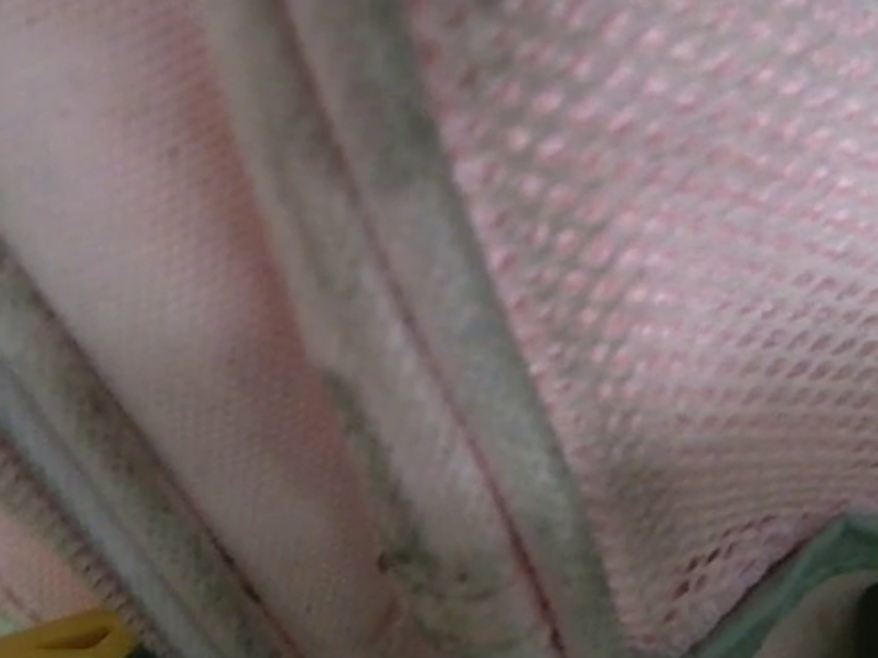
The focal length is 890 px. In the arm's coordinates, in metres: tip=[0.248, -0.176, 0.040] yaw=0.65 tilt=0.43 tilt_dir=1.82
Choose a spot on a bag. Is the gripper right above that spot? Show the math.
Bag: pixel (453, 234)
Spot straight below the gripper: (535, 620)
Error right in the picture ≈ -0.011 m
Error up in the picture ≈ 0.040 m
Picture right, in the arm's axes = (cos(yaw), sin(yaw)) = (cos(0.65), sin(0.65)) = (0.796, 0.605)
Picture up, in the arm's axes = (-sin(yaw), cos(yaw)) = (-0.605, 0.796)
Move = error right × picture right + error up × picture up = -0.011 × (0.796, 0.605) + 0.040 × (-0.605, 0.796) = (-0.033, 0.025) m
Target = tip + move = (0.248, -0.176) + (-0.033, 0.025) = (0.215, -0.151) m
Length of the move = √((-0.033)² + 0.025²) = 0.041 m
Lined up (within 0.02 m)? 0.041 ≥ 0.02, so no
